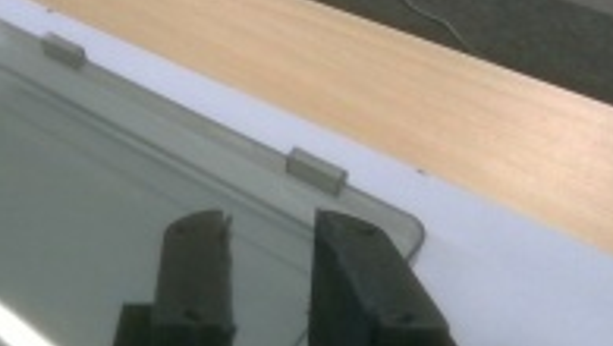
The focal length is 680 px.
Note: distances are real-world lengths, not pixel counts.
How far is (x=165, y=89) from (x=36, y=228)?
0.086 metres

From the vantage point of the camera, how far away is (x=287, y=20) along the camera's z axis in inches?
14.27

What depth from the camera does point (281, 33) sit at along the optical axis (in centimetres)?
35.4

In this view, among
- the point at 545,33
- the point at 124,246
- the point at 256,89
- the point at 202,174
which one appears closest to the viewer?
the point at 124,246

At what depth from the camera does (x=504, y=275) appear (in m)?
0.232

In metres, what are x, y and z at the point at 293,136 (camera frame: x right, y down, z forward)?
(-0.006, -0.014, 0.273)

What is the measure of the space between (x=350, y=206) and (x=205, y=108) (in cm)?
7.7

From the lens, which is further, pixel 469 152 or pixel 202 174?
pixel 469 152

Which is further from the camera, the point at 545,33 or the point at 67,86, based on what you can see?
the point at 545,33

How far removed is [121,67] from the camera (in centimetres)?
30.1

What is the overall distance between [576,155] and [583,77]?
1.115 metres

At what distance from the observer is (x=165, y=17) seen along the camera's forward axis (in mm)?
362

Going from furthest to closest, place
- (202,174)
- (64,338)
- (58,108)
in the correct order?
(58,108) > (202,174) > (64,338)

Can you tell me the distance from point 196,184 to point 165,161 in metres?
0.018

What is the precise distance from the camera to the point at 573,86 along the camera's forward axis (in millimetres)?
1313

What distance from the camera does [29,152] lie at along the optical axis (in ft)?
0.868

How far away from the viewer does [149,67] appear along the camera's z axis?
11.85 inches

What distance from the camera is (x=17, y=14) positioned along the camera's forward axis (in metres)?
0.328

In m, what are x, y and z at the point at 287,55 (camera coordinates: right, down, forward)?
(-0.011, -0.057, 0.342)

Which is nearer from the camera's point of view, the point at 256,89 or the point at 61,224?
the point at 61,224

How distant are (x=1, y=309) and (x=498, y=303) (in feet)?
0.531

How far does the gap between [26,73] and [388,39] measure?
17.5cm

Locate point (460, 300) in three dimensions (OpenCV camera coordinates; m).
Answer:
(0.048, 0.041, 0.225)
